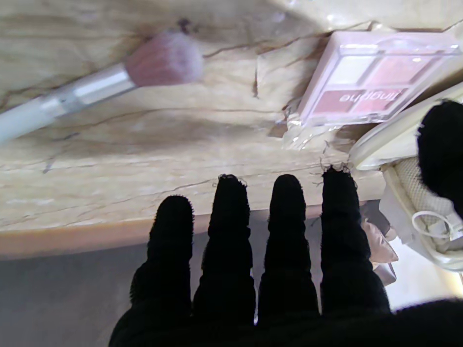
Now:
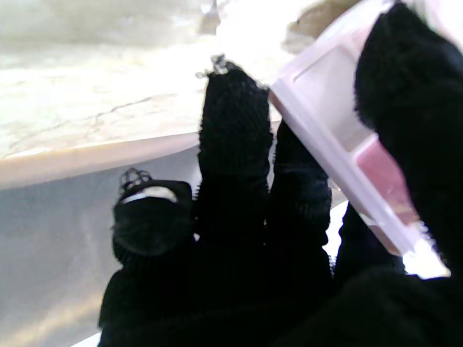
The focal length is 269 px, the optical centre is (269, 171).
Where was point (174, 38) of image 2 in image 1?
[249, 138]
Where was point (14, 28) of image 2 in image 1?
[152, 130]
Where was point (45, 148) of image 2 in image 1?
[103, 219]
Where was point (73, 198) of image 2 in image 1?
[113, 268]
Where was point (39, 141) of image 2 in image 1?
[103, 212]
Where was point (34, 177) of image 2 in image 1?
[85, 245]
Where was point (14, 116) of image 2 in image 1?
[103, 189]
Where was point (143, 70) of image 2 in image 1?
[215, 159]
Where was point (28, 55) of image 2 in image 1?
[148, 146]
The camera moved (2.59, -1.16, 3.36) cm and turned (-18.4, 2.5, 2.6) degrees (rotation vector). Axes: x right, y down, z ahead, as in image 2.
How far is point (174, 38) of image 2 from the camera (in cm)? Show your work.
Match in image 1: (249, 138)
Lens distortion: small
Without the rotation = (249, 138) rotated by (18.4, -2.5, -2.6) degrees = (231, 44)
Shift in x = 231 − 174 = 57 px
Pixels from centre = 231 − 269 = -38 px
Depth = (focal length × move right − pixels from centre × move ahead) / shift = (269 × 2.59 − (-38) × 3.36) / 57 = (696.71 − (-127.68)) / 57 = 824.39 / 57 = 14.5 cm
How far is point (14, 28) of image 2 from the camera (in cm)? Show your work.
Match in image 1: (152, 130)
Lens distortion: too large to triangulate
Depth by eye ≈ 10.8 cm
